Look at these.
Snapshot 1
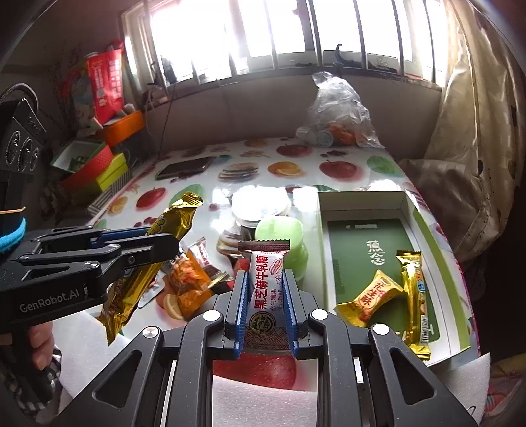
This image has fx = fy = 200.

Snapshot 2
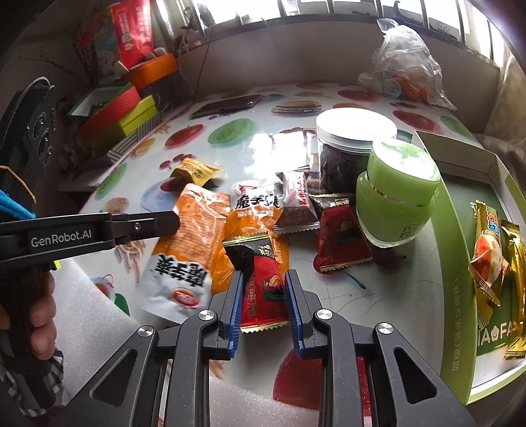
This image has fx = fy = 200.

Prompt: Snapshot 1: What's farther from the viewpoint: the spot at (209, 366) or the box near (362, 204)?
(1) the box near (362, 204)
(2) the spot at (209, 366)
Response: (1) the box near (362, 204)

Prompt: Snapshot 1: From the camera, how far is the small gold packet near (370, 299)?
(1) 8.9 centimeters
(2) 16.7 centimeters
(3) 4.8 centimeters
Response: (2) 16.7 centimeters

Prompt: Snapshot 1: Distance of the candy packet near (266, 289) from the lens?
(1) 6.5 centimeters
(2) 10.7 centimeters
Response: (2) 10.7 centimeters

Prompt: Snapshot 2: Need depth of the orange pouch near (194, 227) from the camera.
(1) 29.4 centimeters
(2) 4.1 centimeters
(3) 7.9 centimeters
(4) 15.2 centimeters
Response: (4) 15.2 centimeters

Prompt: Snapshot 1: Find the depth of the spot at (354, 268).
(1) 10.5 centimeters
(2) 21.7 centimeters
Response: (2) 21.7 centimeters

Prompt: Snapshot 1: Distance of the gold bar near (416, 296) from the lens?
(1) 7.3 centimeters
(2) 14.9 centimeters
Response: (2) 14.9 centimeters

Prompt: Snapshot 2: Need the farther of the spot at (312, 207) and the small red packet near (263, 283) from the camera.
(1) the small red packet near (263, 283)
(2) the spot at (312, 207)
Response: (2) the spot at (312, 207)

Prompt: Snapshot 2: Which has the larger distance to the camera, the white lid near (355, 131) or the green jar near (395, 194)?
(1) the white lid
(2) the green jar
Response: (1) the white lid

